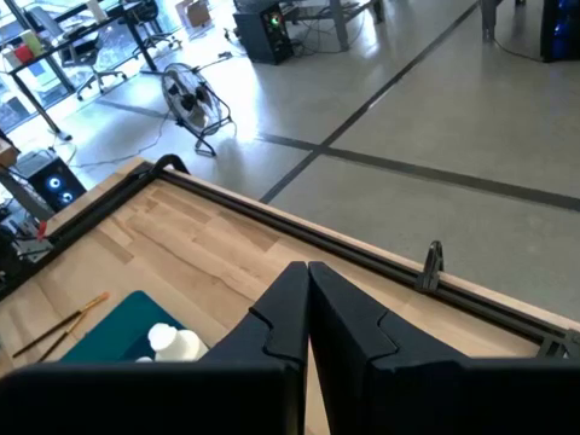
What depth would a depth sensor at the camera report for point (17, 63)? A rough figure will do. -> Approx. 3.4 metres.
how far away is point (508, 242) from the camera in this shot
A rough figure will do. -> Approx. 1.5 metres.
Depth-wise, point (330, 100) or point (483, 151): which comes first? -> Point (483, 151).
depth from camera for point (483, 134)
A rough figure will do. -> Approx. 2.0 metres.
I want to know how far point (163, 177) is from the camera. A rough figure will do. -> Approx. 1.0 metres.
